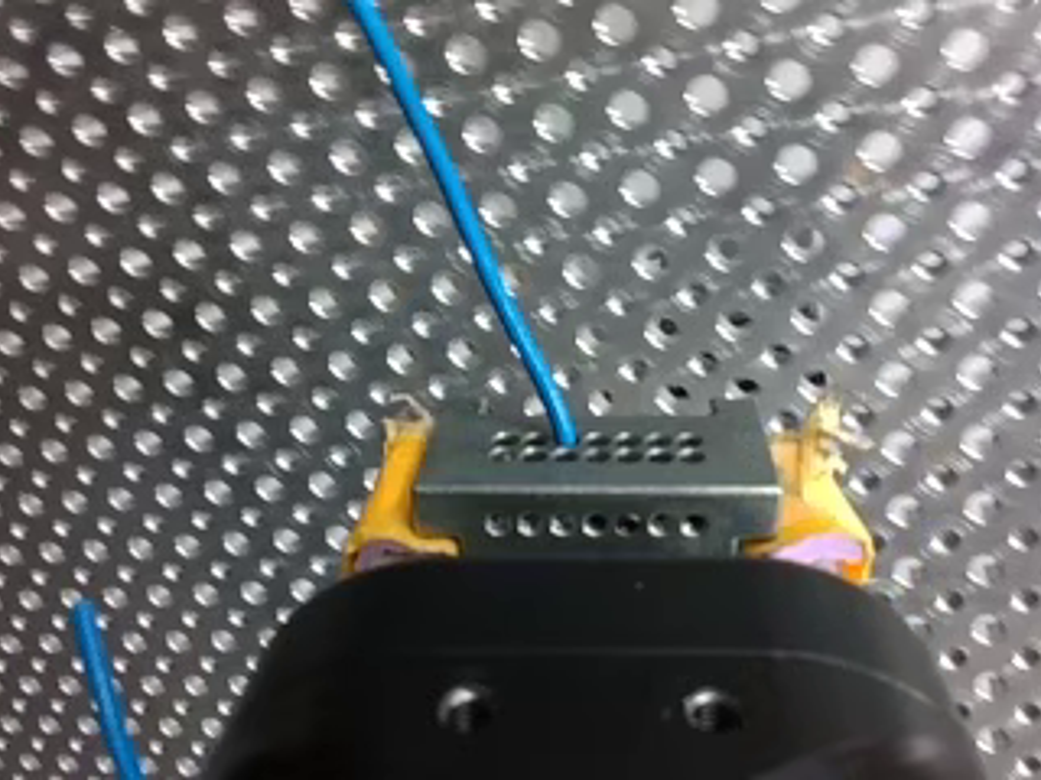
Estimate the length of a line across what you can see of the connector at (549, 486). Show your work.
Physical size ≈ 4.2 cm
Endpoints: (414, 493), (774, 477)
Size in pixels = √((774 − 414)² + (493 − 477)²) = 360 px
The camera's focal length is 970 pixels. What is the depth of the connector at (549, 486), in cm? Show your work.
Distance from the camera = focal length × physical size ÷ size in pixels = 970 × 4.2 ÷ 360 = 11.3 cm
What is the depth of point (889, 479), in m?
0.27
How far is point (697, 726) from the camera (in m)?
0.07
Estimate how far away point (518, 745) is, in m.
0.07
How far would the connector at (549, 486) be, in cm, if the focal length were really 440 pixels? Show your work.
Distance from the camera = focal length × physical size ÷ size in pixels = 440 × 4.2 ÷ 360 = 5.1 cm
